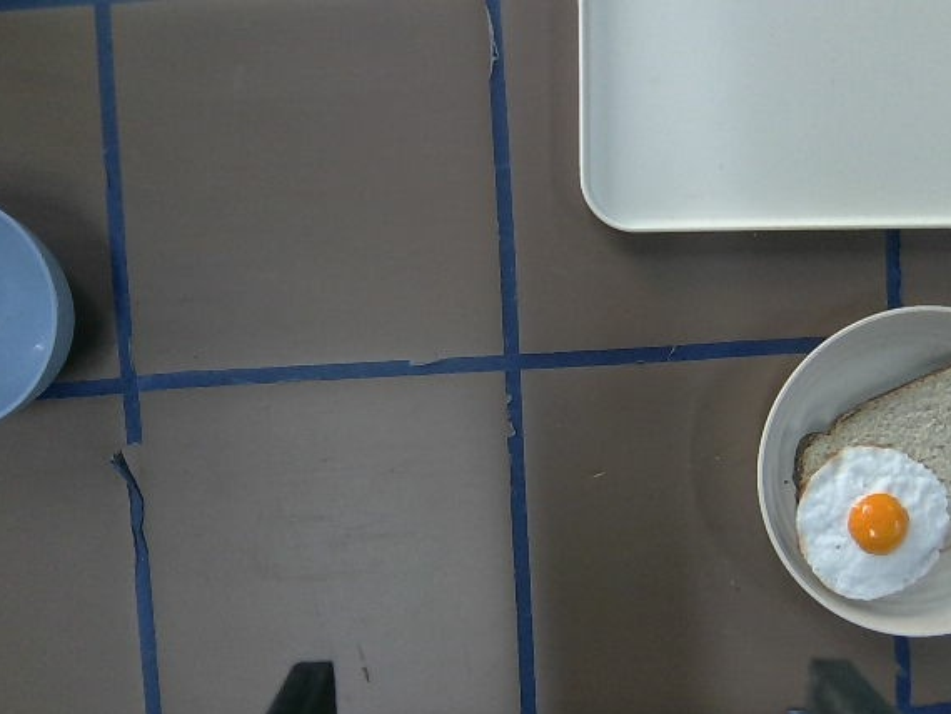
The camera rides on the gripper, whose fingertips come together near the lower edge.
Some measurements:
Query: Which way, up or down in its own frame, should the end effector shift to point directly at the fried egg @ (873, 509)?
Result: Down.
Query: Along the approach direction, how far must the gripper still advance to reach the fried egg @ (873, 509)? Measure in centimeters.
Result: 29.6 centimeters.
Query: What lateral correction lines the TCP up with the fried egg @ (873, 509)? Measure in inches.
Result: Right 8.0 inches.
